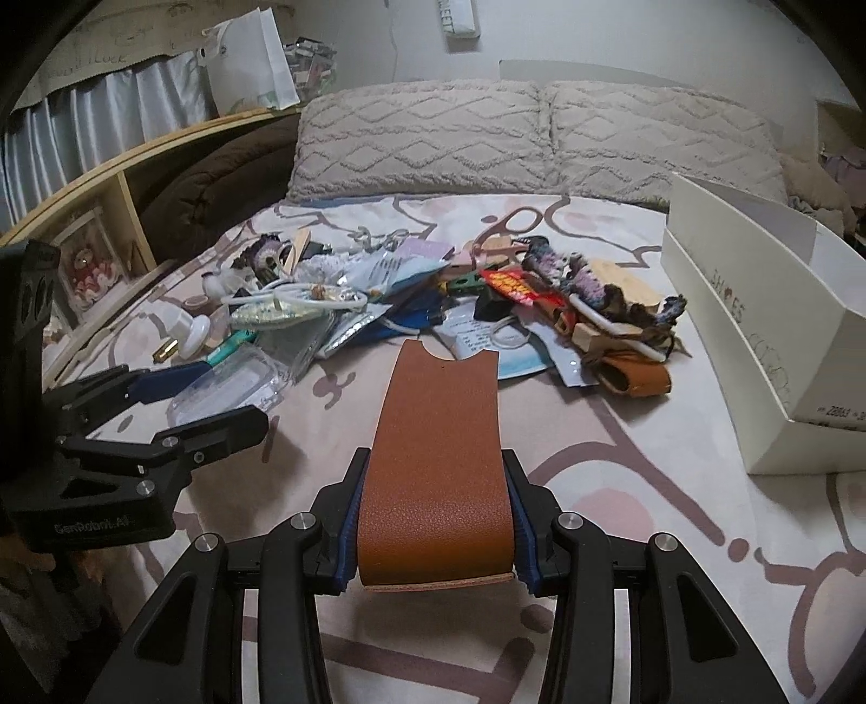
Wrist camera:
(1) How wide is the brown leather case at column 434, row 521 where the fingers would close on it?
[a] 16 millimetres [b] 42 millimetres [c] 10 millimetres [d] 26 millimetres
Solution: [b]
